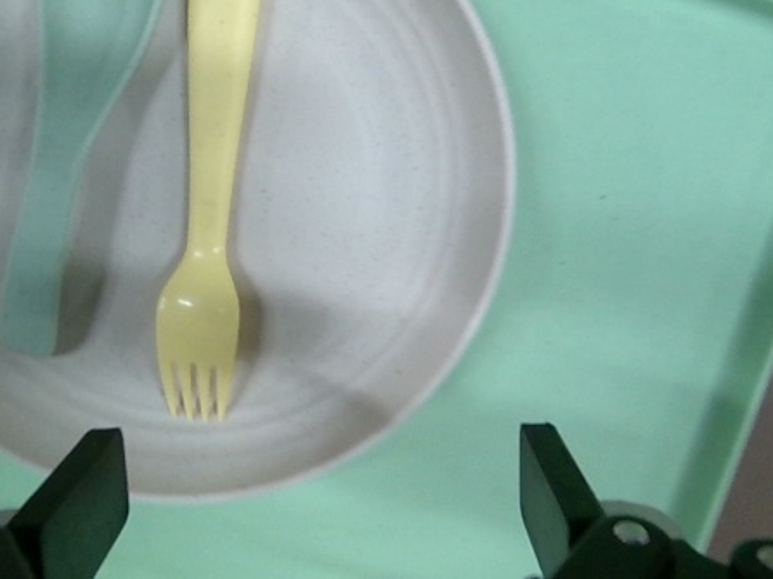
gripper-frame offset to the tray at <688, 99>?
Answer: Move 0.118 m right, 0.084 m up and 0.066 m forward.
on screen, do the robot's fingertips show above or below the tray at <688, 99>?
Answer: The robot's fingertips appear below the tray at <688, 99> in the image.
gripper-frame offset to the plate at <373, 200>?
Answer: Move 0.013 m right, 0.051 m up and 0.061 m forward.
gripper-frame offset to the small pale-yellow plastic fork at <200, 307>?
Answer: Move 0.042 m left, 0.018 m up and 0.052 m forward.
